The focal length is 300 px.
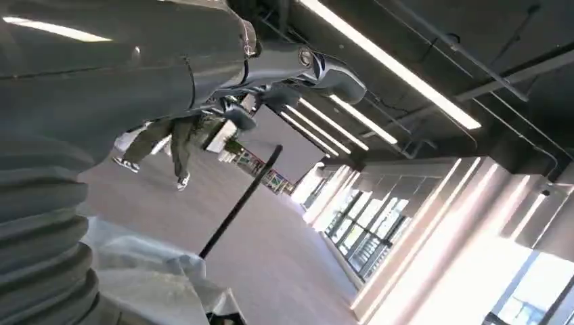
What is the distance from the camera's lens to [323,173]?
8.911 feet

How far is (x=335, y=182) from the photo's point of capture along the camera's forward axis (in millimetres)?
2708

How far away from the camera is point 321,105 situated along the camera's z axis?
8.388ft

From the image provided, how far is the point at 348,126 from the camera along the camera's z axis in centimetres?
264.7

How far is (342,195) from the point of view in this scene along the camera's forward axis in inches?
106.43
